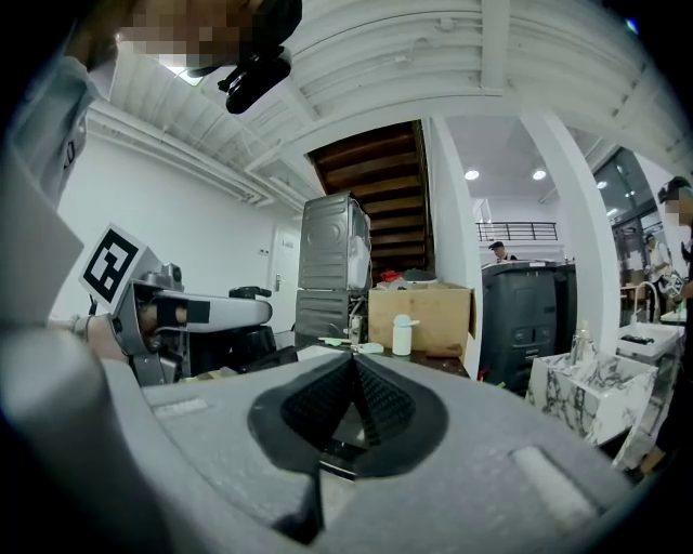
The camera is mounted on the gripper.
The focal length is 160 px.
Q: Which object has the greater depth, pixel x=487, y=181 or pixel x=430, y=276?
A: pixel x=487, y=181
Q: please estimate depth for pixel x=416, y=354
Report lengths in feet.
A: 2.3 feet
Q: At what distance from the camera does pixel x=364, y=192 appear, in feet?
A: 6.6 feet
